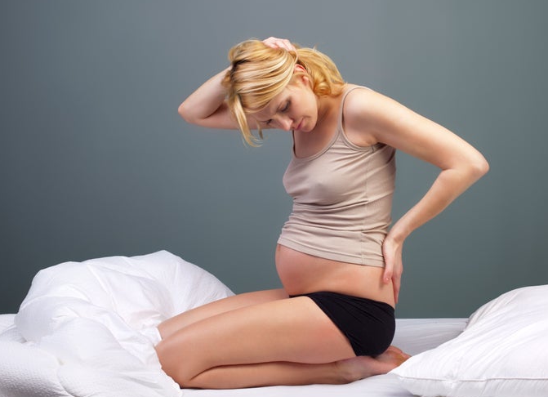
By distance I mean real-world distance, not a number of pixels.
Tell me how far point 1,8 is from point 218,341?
2.67 meters

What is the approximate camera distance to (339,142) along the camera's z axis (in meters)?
1.99

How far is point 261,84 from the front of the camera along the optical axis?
6.19 feet

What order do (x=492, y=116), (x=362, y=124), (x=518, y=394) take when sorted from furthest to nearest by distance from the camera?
(x=492, y=116), (x=362, y=124), (x=518, y=394)

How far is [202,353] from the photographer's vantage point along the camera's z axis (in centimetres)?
192

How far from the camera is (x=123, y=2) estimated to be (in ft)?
12.4

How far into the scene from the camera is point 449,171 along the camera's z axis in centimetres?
193

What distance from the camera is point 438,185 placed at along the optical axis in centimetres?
196

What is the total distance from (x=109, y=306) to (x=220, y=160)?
167 centimetres

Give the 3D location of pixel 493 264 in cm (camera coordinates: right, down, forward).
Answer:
(109, 33, 366)

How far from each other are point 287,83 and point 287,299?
0.56 metres

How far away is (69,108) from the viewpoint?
3.84 metres

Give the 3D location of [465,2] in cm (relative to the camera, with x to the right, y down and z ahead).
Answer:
(93, -95, 357)

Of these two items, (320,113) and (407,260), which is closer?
(320,113)

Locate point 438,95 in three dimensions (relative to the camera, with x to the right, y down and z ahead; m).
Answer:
(0.80, -0.50, 3.61)

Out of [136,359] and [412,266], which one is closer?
[136,359]

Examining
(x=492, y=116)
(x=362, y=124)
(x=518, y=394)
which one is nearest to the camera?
(x=518, y=394)

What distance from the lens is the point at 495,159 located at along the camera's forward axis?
141 inches

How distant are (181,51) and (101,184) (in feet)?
2.64

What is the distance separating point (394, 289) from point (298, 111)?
0.57 metres

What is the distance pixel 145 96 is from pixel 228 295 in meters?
1.51

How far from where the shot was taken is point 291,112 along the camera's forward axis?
195cm

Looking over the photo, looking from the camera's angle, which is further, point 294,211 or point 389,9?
point 389,9
